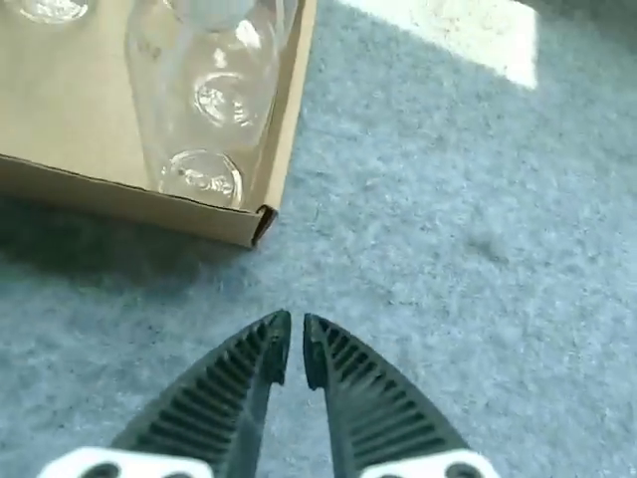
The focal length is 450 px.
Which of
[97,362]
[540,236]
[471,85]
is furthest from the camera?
[471,85]

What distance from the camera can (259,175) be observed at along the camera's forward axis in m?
0.192

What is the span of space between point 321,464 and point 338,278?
2.92 inches

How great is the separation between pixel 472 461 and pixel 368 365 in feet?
0.110

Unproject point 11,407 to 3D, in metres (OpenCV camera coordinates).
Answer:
(-0.106, 0.056, 0.149)

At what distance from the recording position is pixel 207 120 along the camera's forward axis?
8.18 inches

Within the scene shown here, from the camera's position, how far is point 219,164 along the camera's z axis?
7.92 inches

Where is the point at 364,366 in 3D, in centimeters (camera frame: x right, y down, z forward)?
(0.8, 3.0, 10.5)

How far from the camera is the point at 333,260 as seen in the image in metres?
0.202

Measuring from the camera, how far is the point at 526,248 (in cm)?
23.6

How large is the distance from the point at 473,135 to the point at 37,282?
22.2 cm

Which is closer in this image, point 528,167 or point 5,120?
point 5,120

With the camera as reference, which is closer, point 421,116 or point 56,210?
point 56,210

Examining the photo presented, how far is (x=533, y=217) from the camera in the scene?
24.6 centimetres

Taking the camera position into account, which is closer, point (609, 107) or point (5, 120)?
point (5, 120)

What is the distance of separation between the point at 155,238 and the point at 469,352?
0.477ft

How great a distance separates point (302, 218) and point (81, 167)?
93mm

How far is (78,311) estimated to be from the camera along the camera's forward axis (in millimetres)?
166

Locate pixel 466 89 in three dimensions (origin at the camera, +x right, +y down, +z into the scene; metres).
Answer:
(0.081, -0.090, 0.268)

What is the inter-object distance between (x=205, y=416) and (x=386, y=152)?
175 millimetres

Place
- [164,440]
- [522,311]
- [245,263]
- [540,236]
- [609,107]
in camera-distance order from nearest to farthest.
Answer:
[164,440]
[245,263]
[522,311]
[540,236]
[609,107]

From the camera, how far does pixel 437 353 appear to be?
200 millimetres

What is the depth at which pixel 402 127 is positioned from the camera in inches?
9.54
